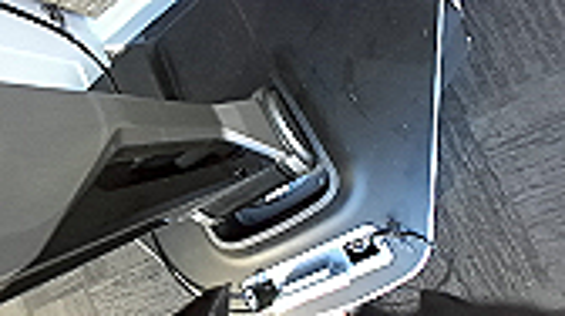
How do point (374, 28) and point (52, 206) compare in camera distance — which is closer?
point (52, 206)

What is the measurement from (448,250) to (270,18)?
0.603 metres

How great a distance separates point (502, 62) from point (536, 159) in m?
0.204

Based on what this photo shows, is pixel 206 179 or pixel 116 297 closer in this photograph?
pixel 206 179

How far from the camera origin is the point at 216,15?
515 millimetres

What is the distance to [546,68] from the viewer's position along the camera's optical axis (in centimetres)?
55.6

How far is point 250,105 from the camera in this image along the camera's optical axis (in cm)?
31.2

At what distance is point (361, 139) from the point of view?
386mm

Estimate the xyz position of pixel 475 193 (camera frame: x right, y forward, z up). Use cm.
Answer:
(42.4, 61.4, -6.9)

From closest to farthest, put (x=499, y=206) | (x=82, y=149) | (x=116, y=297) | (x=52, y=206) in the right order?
(x=52, y=206) < (x=82, y=149) < (x=499, y=206) < (x=116, y=297)

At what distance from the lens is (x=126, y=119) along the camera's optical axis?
16.6 cm

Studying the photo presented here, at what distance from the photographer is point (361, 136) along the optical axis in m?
0.386

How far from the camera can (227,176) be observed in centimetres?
24.8

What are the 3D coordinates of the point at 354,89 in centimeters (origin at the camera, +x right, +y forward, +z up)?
(10.7, 38.9, 9.5)

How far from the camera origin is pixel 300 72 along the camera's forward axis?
16.40 inches

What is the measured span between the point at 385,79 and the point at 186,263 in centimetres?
41.7

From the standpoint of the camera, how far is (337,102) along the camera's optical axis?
0.397m

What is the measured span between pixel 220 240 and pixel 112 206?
0.312 metres

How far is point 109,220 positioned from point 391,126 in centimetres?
33.5

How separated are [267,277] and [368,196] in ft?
0.620

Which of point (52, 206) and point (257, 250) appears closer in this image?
point (52, 206)

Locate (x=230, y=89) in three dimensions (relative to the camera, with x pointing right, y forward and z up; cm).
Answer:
(-7.3, 48.8, 11.9)

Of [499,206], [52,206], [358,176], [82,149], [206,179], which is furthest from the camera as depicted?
[499,206]
